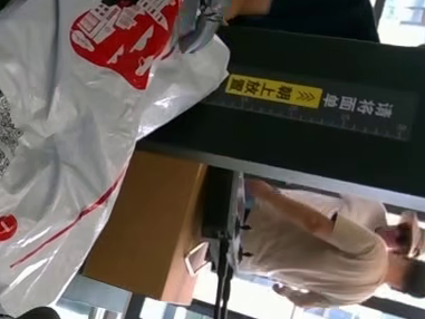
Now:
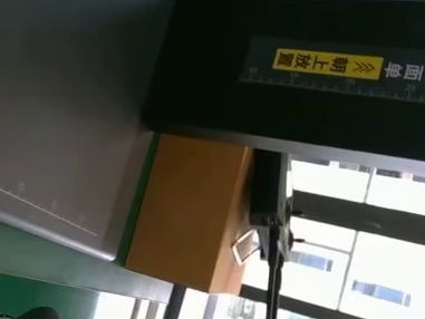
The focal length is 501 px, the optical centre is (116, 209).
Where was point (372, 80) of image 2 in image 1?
[312, 108]
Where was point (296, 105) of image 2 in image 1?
[245, 127]
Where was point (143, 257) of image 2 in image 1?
[100, 264]
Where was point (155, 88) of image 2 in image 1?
hidden
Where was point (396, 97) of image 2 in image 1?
[332, 125]
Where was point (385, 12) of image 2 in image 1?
[326, 48]
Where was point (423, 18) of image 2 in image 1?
[357, 56]
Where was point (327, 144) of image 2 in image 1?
[272, 164]
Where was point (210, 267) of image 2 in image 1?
[163, 276]
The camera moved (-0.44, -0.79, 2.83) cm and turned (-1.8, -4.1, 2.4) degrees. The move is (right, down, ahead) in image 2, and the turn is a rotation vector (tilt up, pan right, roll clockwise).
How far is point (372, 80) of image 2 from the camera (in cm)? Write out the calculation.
In image 1: (312, 108)
Lens distortion: small
Corrected for the turn = (312, 108) rotated by (1.8, 4.1, -2.4) degrees = (351, 79)
Parallax in x = 351 - 372 = -21 px
Pixels from centre = 351 - 116 = 235 px
Depth = (focal length × move right - pixels from centre × move ahead) / parallax = (501 × (-0.44) - 235 × 2.83) / (-21) = (-220.44 - 665.05) / (-21) = -885.49 / (-21) = 42.2 cm
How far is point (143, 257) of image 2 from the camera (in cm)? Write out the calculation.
In image 1: (100, 264)
Lens distortion: small
Corrected for the turn = (100, 264) rotated by (1.8, 4.1, -2.4) degrees = (138, 248)
Parallax in y = 248 - 257 = -9 px, too small to triangulate
Depth by eye ≈ 64.3 cm
